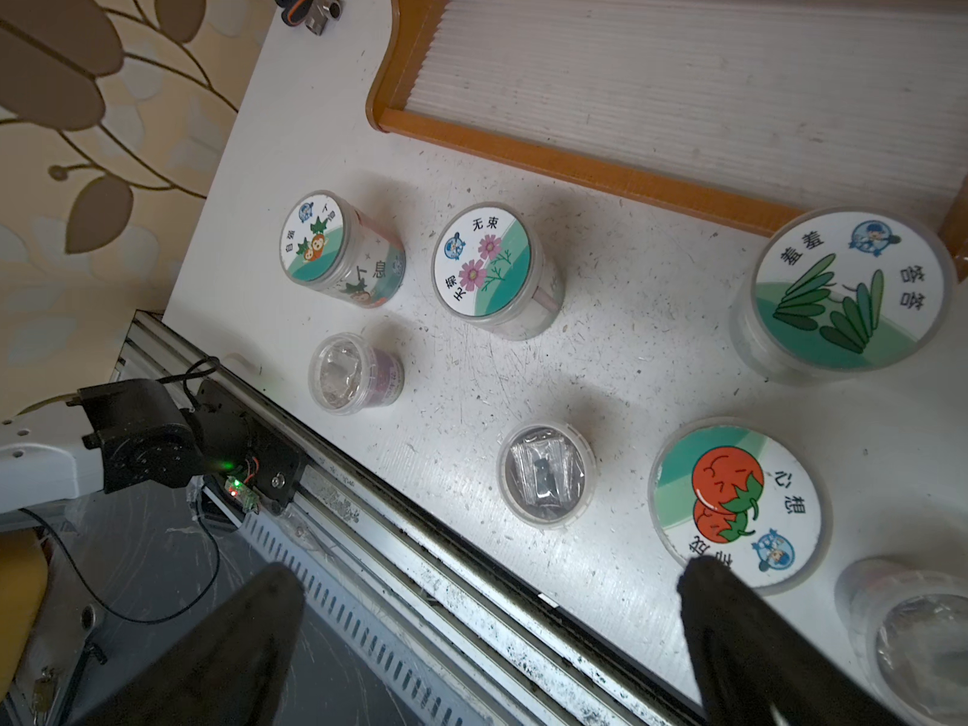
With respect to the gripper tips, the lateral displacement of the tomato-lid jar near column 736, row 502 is thirteen centimetres right.
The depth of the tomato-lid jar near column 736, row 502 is twenty-one centimetres.
